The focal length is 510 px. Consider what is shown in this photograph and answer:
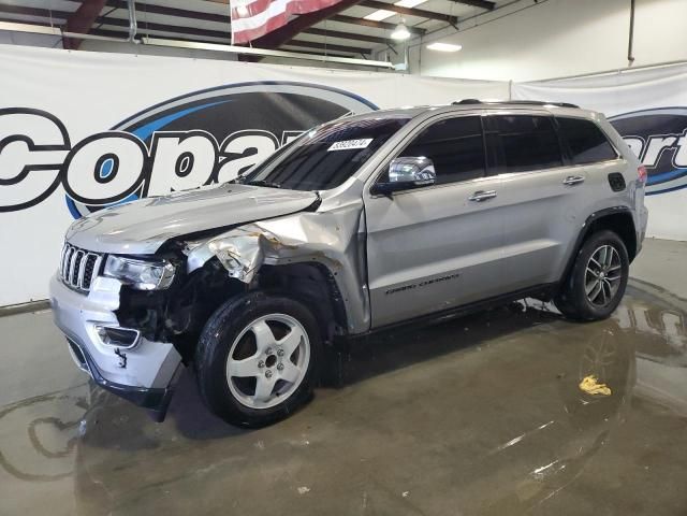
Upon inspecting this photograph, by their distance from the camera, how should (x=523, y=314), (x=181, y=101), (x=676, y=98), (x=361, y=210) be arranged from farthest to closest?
(x=676, y=98) → (x=181, y=101) → (x=523, y=314) → (x=361, y=210)

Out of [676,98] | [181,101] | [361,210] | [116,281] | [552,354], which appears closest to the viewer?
[116,281]

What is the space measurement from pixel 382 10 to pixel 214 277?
11.0 metres

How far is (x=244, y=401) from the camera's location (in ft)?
8.78

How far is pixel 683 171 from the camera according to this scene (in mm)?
7426

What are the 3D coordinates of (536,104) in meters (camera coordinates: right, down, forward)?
(1.45, -1.15, 3.83)

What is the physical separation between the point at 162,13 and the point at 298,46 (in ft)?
15.9

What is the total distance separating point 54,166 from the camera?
530 cm

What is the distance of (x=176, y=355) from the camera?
2.47 metres

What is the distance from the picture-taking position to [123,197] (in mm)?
5707

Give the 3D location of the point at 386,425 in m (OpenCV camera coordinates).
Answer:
(0.24, 0.91, 2.79)

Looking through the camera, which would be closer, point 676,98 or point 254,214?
point 254,214

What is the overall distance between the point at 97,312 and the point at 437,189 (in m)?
2.03

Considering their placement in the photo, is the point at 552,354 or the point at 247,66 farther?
the point at 247,66

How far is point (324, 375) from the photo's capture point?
3395mm

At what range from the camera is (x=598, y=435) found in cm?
259

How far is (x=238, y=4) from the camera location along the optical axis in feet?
21.2

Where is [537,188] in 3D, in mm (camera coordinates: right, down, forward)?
(1358, -485, 3568)

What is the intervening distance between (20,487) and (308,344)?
4.97 feet

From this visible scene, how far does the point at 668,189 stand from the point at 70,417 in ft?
26.9

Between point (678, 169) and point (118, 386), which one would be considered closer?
point (118, 386)

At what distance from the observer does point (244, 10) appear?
252 inches

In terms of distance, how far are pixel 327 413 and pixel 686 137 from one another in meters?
7.20
